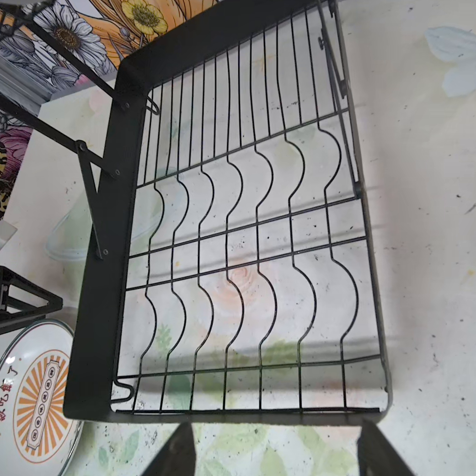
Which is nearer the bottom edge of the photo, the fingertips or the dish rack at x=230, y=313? the fingertips
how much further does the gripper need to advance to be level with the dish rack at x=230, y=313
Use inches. 7.5 in
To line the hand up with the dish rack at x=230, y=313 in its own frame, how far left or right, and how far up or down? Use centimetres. left: 4.1 cm, down: 9.4 cm
